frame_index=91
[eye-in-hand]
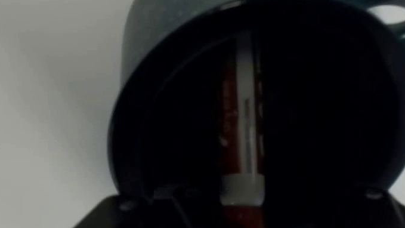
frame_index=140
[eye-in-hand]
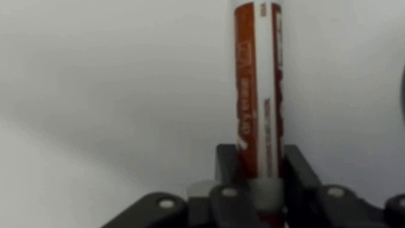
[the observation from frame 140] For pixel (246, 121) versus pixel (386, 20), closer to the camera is pixel (246, 121).
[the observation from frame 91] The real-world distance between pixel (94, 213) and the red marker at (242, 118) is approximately 2.7 inches.
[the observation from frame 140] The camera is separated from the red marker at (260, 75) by 6.2 inches.
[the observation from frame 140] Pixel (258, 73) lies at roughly 6.2 inches from the camera.
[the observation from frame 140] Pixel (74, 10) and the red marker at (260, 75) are 3.2 inches apart.
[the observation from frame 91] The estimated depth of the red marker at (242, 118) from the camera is 6.3 inches.
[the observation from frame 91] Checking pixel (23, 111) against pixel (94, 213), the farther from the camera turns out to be pixel (23, 111).
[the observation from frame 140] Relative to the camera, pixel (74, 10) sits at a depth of 7.1 inches.
